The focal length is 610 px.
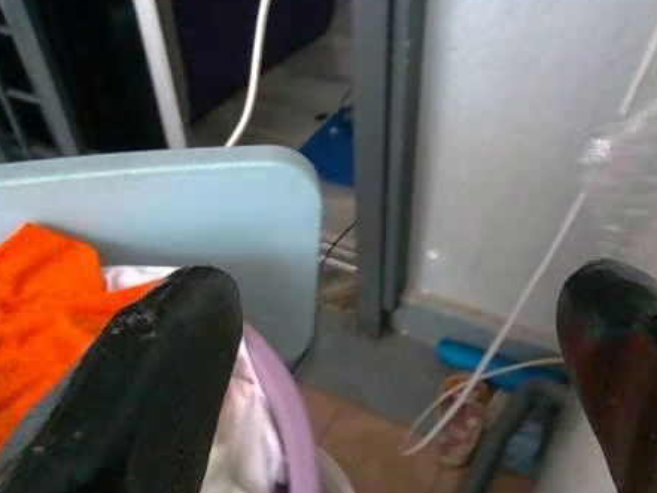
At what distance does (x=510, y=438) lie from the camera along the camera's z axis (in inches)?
35.84

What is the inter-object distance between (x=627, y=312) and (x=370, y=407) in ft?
3.14

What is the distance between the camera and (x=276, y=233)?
42.3cm

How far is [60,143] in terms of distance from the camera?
3.904 feet

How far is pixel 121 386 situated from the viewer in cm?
6.5

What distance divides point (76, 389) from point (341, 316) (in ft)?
3.54

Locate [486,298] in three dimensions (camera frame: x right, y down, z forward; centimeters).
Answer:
(25.6, 8.5, 96.3)

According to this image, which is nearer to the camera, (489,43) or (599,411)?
(599,411)

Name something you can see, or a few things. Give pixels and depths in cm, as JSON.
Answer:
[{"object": "lilac basket", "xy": [301, 489], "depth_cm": 28.1}]

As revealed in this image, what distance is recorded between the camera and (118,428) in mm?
61

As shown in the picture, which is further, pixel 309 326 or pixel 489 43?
pixel 489 43

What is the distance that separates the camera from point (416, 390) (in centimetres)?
101.5

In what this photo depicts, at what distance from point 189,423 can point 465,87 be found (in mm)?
780

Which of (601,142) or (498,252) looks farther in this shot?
(498,252)

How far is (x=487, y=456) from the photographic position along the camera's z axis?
0.89 metres

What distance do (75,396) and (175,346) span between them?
13 mm

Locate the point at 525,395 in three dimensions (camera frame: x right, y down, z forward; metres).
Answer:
(0.313, 0.238, 0.937)

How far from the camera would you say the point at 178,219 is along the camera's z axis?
0.41m
